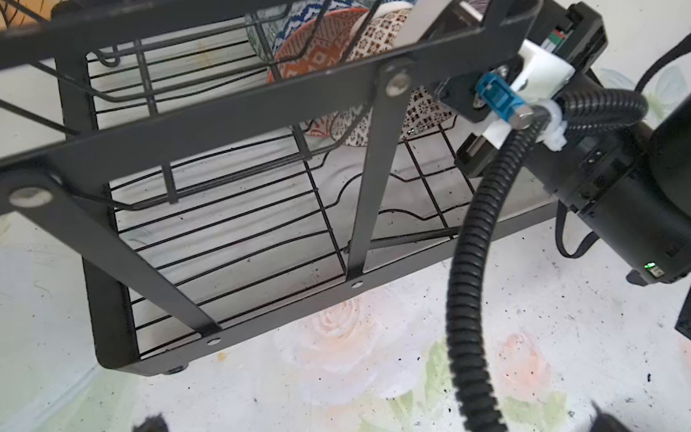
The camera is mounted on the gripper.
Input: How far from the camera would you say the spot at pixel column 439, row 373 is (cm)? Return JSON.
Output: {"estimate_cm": 32.3}
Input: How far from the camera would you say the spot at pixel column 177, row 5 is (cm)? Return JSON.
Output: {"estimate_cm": 8.3}
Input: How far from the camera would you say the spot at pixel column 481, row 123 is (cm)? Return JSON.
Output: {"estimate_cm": 18.5}
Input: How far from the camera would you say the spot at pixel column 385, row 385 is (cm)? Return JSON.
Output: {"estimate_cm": 31.9}
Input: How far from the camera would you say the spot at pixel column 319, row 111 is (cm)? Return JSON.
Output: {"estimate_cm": 12.4}
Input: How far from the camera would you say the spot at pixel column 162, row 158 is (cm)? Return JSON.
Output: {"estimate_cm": 11.8}
